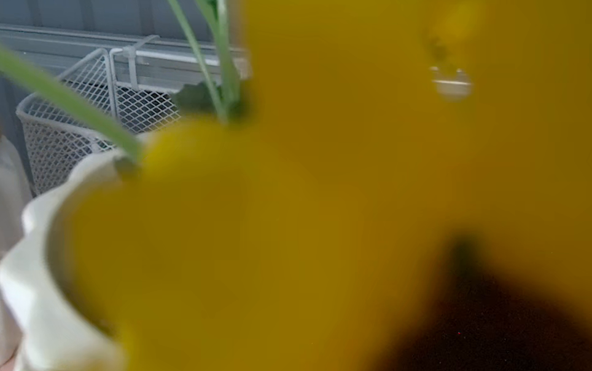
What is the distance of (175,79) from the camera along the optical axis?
0.904 ft

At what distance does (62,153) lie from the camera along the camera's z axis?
19.7cm

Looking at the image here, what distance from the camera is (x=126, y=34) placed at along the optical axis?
0.30 m

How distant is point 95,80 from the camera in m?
0.28

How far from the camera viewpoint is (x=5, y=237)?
12.4cm
